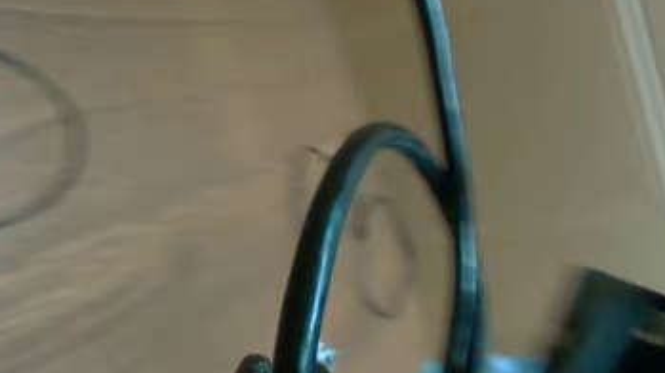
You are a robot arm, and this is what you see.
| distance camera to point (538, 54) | 950 millimeters. |
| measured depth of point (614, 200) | 956 millimeters. |
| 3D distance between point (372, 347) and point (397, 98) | 415 millimeters. |
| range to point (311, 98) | 955 millimeters. |
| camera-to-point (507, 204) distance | 1030 millimeters. |
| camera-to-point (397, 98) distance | 1069 millimeters. |
